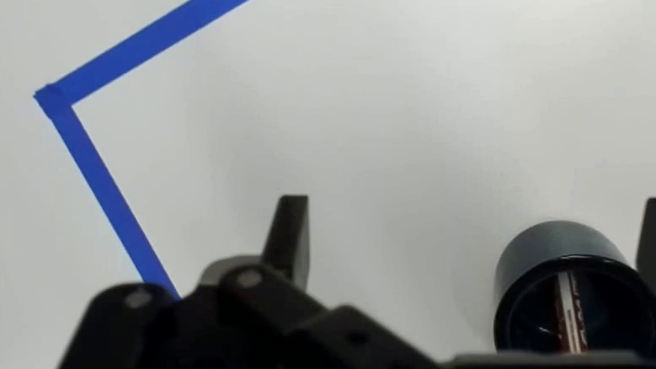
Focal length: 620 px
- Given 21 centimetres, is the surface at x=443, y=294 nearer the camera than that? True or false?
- False.
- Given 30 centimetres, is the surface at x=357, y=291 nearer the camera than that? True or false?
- False.
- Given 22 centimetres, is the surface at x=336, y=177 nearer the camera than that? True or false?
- False.
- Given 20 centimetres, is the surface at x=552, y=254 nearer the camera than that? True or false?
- False.
